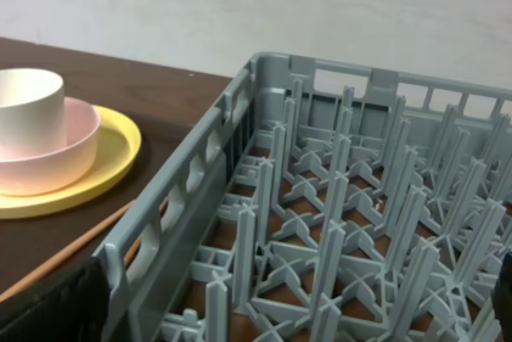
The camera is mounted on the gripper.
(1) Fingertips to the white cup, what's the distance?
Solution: 11.9 in
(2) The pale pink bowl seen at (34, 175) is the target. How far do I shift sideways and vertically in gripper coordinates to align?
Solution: 8.5 in to the left; 3.4 in down
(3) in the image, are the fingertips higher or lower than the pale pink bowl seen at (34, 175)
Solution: lower
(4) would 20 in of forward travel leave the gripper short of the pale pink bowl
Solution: no
